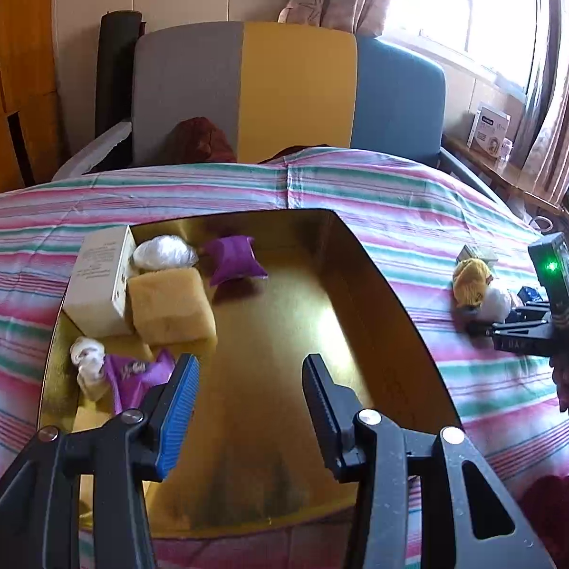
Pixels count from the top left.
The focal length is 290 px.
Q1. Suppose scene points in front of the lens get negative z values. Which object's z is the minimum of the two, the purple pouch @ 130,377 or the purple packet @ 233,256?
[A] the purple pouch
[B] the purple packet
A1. B

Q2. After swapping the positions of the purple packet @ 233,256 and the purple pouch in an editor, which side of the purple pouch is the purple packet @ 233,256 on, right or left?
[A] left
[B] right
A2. A

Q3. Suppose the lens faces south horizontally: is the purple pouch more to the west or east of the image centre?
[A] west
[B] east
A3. B

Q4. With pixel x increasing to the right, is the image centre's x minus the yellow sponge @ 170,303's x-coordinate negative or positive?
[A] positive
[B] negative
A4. A

